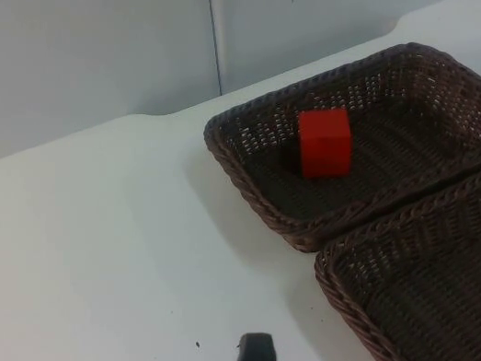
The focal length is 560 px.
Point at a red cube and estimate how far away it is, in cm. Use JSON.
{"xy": [324, 130], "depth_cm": 56.2}
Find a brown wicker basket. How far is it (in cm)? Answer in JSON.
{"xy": [429, 122], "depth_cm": 63.4}
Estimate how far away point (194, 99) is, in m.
0.756
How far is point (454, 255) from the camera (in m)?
0.518
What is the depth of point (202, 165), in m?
0.651
